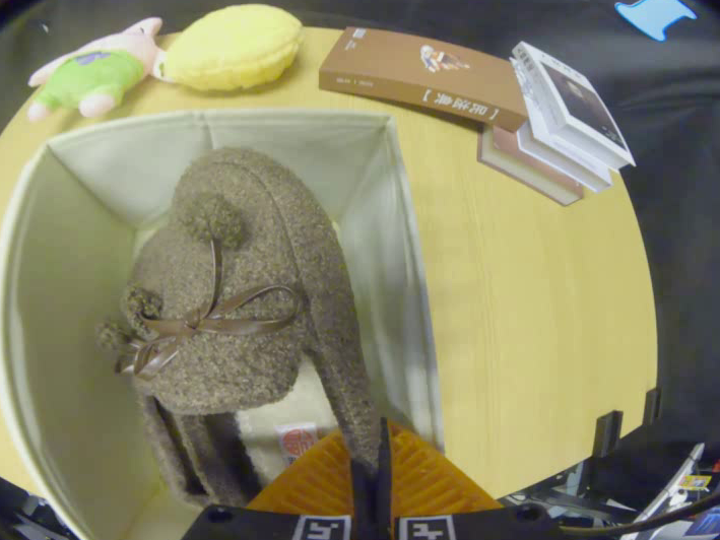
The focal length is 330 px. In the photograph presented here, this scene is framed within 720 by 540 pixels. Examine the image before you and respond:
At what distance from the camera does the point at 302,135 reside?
0.175 metres

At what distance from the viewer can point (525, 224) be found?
15.47 inches

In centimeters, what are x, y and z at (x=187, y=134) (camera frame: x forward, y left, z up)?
(15.8, 9.9, 9.1)

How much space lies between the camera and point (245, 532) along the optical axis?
0.167 feet

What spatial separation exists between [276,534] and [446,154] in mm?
429

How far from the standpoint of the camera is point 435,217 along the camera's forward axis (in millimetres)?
355

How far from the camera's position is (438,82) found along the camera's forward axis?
34.3 cm

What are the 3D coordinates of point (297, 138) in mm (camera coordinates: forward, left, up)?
(177, 37, 88)

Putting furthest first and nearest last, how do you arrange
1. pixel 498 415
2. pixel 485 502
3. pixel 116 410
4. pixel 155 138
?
pixel 498 415 > pixel 116 410 > pixel 155 138 > pixel 485 502

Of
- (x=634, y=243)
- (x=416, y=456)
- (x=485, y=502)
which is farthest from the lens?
(x=634, y=243)

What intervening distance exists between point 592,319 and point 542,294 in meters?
0.112

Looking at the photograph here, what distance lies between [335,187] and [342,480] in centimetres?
20.7

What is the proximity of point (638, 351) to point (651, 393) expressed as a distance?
10.8 centimetres

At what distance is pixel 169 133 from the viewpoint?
15.3cm

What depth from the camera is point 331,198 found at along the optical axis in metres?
0.250

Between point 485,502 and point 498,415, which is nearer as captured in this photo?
point 485,502

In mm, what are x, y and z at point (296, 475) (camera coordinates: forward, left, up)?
(89, 23, -77)

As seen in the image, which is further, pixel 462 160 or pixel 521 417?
pixel 462 160

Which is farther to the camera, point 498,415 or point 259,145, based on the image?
point 498,415

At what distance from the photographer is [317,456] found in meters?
0.102

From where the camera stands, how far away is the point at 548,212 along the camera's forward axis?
1.356 feet

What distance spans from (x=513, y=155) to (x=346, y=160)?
0.283 metres

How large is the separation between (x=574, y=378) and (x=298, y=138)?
44.0 cm
